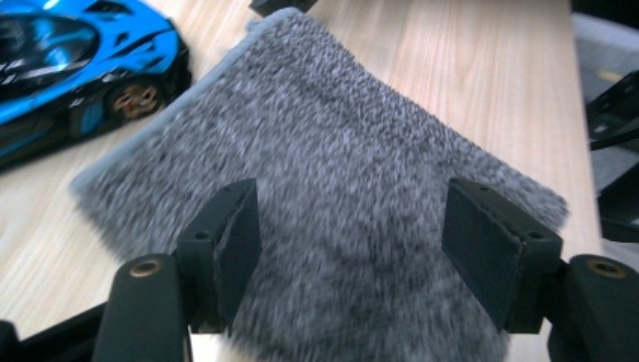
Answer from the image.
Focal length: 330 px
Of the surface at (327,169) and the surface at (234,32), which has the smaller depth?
surface at (327,169)

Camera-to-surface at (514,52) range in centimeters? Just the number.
19.5

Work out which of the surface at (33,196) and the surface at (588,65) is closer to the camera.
surface at (33,196)

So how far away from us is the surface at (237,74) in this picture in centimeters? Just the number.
13.5

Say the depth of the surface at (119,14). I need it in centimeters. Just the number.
14.6

